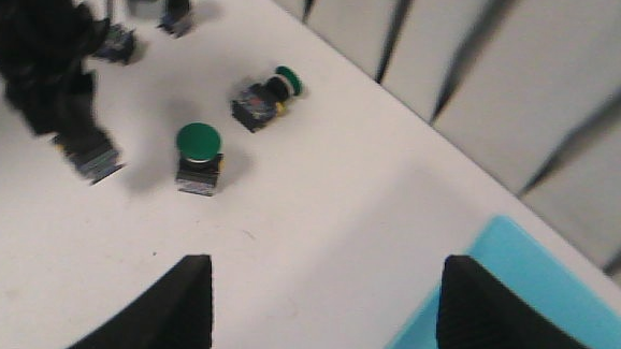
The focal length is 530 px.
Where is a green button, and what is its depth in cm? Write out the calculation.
Position in the image: (198, 141)
Edge pixels: (176, 142), (220, 142)
Span in pixels = 220 - 176 = 44 px
True span ≈ 3.7 cm
Distance = focal length * true span / span in pixels = 530 * 3.7 / 44 = 44.6 cm
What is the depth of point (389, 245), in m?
0.533
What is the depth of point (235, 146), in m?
0.555
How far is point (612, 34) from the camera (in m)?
0.401
